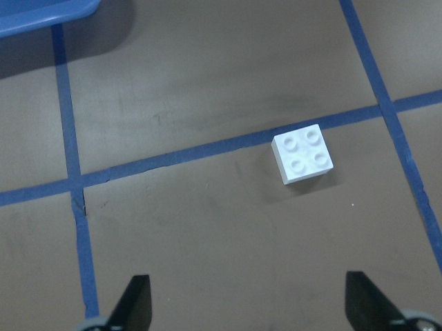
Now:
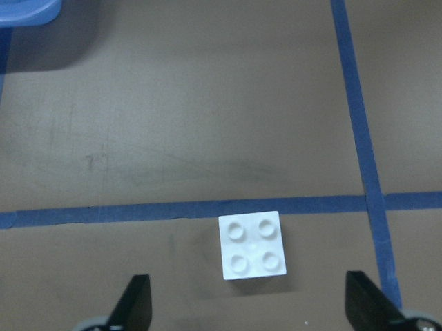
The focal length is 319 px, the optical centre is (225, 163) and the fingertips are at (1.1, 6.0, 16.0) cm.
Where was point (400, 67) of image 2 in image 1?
[388, 1]
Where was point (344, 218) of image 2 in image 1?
[366, 124]
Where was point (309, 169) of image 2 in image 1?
[332, 93]
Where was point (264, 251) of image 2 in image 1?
[314, 154]
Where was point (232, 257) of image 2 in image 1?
[292, 162]
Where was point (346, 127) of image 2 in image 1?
[354, 56]
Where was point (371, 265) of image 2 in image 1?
[393, 154]
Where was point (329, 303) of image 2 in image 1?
[367, 187]
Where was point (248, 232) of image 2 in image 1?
[299, 143]
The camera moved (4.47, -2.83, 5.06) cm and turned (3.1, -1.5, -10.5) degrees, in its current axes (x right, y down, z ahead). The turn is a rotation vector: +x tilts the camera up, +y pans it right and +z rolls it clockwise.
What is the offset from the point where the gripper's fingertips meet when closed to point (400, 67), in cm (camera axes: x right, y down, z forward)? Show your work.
Match in image 1: (388, 1)
Lens distortion: small
With the camera's turn undone = (388, 1) rotated by (-3.1, 1.5, 10.5) degrees = (420, 52)
Disparity in x = 420 - 400 = 20 px
Pixels from centre = 420 - 225 = 195 px
Depth = (focal length * move right - pixels from centre * move ahead) / disparity = (319 * 4.47 - 195 * 5.06) / 20 = (1425.93 - 986.7) / 20 = 439.23 / 20 = 22.0 cm
Right of the camera = (x - centre x) * depth / focal length = (400 - 225) * 22.0 / 319 = 12.1 cm
Down from the camera = (y - centre y) * depth / focal length = (67 - 163) * 22.0 / 319 = -6.6 cm
From the fingertips = (right, down, depth) - fingertips = (12.1, -6.6, 22.0) - (1.1, 6.0, 16.0) = (11.0, -12.6, 6.0) cm
Between the fingers? no
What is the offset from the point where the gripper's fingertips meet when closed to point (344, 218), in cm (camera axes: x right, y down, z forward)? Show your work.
Match in image 1: (366, 124)
Lens distortion: small
With the camera's turn undone = (366, 124) rotated by (-3.1, 1.5, 10.5) degrees = (379, 168)
Disparity in y = 168 - 218 = -50 px
Pixels from centre = 168 - 163 = 5 px
Depth = (focal length * move down - pixels from centre * move ahead) / disparity = (319 * (-2.83) - 5 * 5.06) / (-50) = (-902.77 - 25.3) / (-50) = -928.07 / (-50) = 18.6 cm
Right of the camera = (x - centre x) * depth / focal length = (344 - 225) * 18.6 / 319 = 6.9 cm
Down from the camera = (y - centre y) * depth / focal length = (218 - 163) * 18.6 / 319 = 3.2 cm
From the fingertips = (right, down, depth) - fingertips = (6.9, 3.2, 18.6) - (1.1, 6.0, 16.0) = (5.8, -2.8, 2.6) cm
Between the fingers? no
